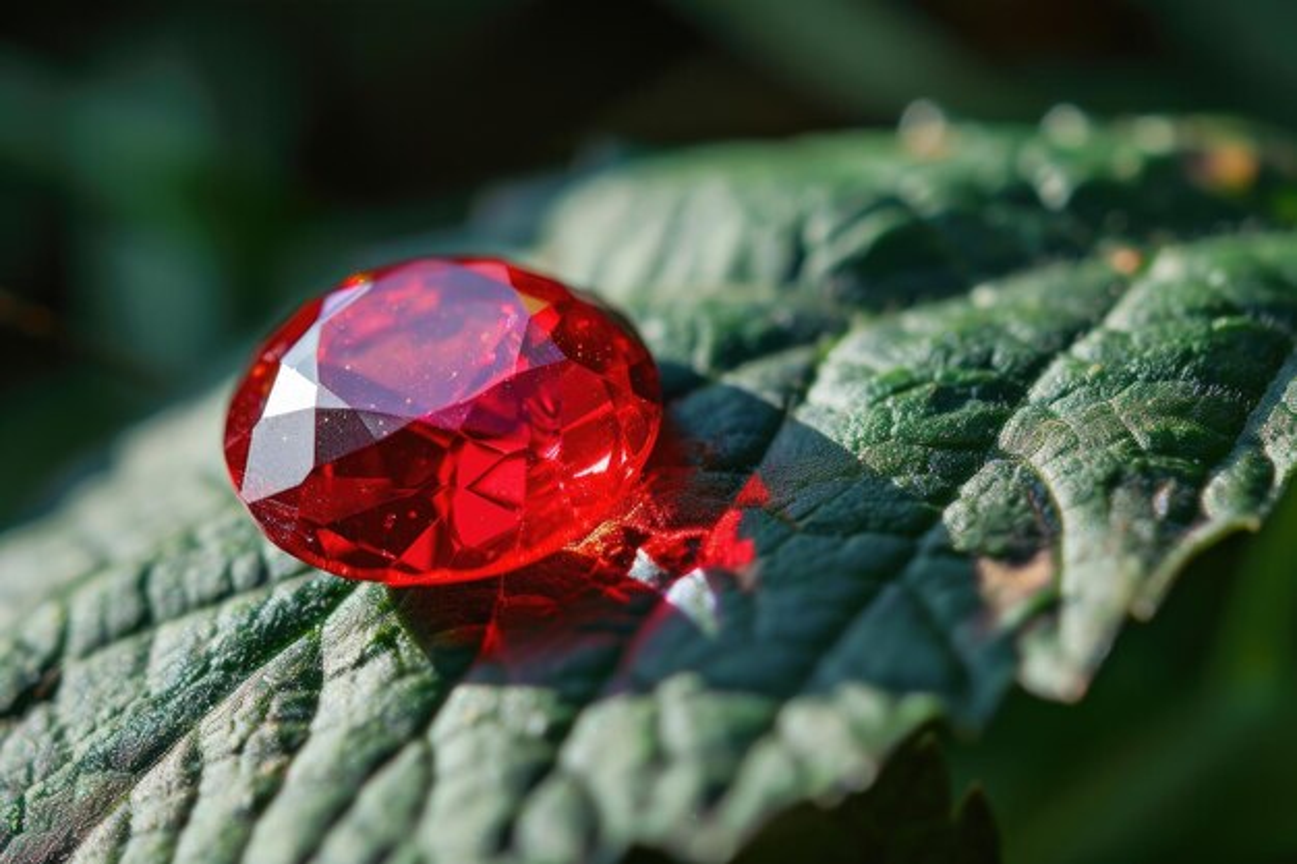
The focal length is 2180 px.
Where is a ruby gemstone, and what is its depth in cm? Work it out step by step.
Pixel: (442, 421)
Edges: (226, 458), (657, 388)
Size in the image = sqrt((657 - 226)^2 + (458 - 388)^2) = 437 px
Actual size ≈ 1.2 cm
Distance from the camera = focal length * actual size / size in the image = 2180 * 1.2 / 437 = 6.0 cm
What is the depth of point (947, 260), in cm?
7.4
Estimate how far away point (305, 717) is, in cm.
5.9
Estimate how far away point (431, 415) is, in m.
0.06
